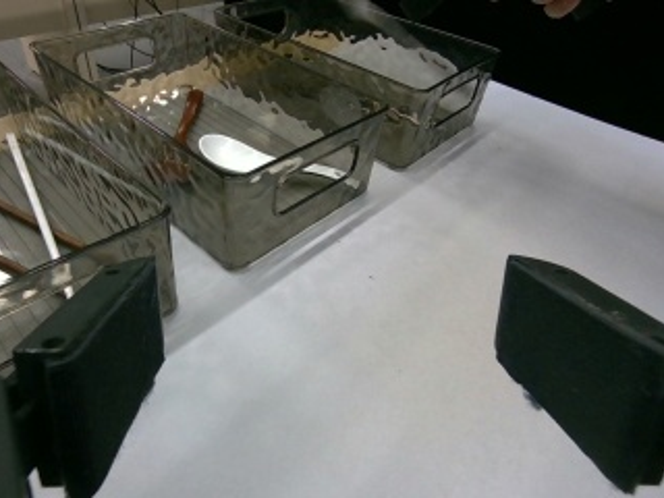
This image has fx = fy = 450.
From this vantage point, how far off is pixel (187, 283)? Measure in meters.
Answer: about 0.284 m
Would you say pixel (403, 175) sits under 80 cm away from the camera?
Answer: yes
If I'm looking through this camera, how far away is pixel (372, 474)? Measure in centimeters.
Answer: about 21.6 cm
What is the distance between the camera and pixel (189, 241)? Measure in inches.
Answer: about 12.2 in
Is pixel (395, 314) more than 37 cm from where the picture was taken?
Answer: no
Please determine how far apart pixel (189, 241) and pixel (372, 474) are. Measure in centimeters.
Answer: about 18.9 cm
